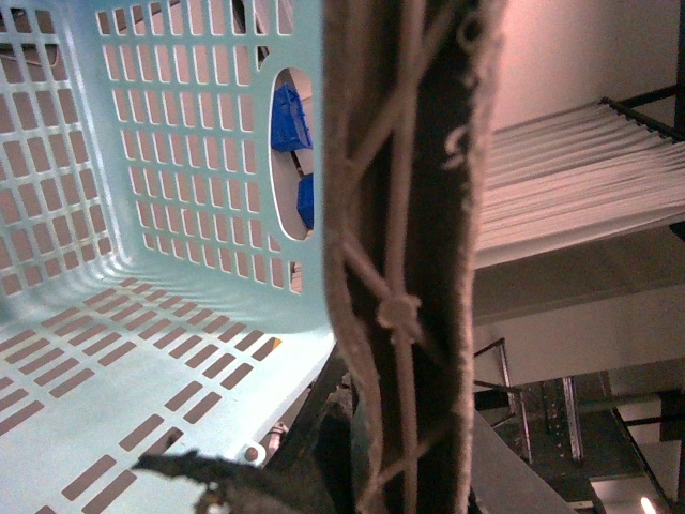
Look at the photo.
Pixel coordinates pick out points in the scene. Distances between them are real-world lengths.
- straight-line distance the spot at pixel (137, 290) to the spot at pixel (300, 302): 13.2 centimetres
- the spot at pixel (300, 302) z-depth: 30.0 centimetres
- greater camera distance (the spot at pixel (63, 394), the spot at pixel (137, 290)): the spot at pixel (137, 290)
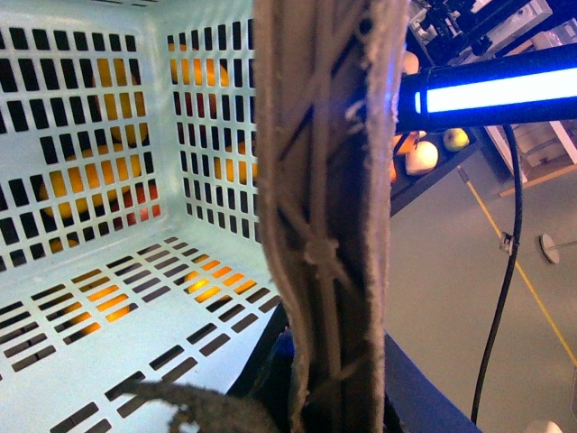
- straight-line distance the spot at pixel (123, 29) to the spot at pixel (101, 129): 8.2 centimetres
- the spot at pixel (67, 107) z-depth: 27.0 centimetres
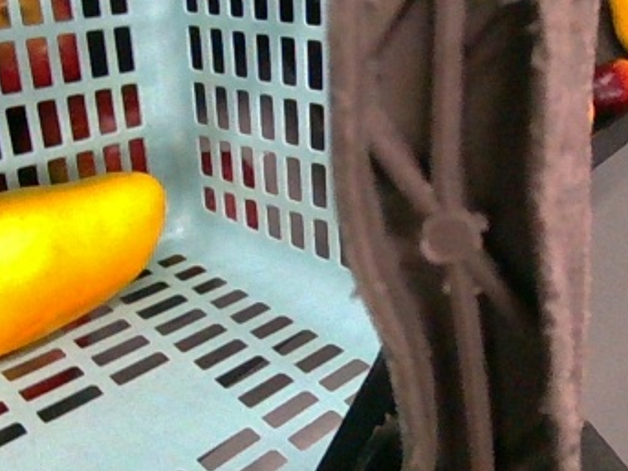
- straight-line distance the spot at pixel (68, 213) to the spot at pixel (189, 455): 10.5 centimetres
- the spot at pixel (121, 63) z-depth: 34.0 centimetres
